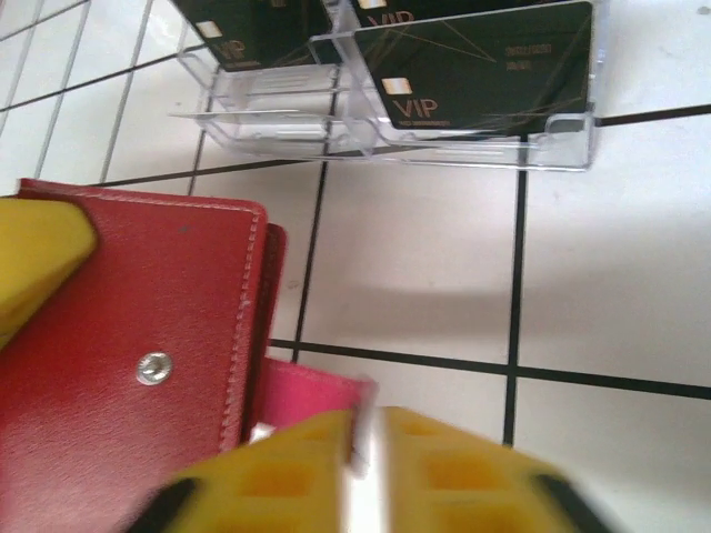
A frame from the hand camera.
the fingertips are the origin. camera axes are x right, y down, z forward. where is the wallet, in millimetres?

(-62, -5, 29)

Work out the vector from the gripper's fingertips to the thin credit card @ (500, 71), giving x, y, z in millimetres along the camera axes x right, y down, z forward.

(52, -108, 68)

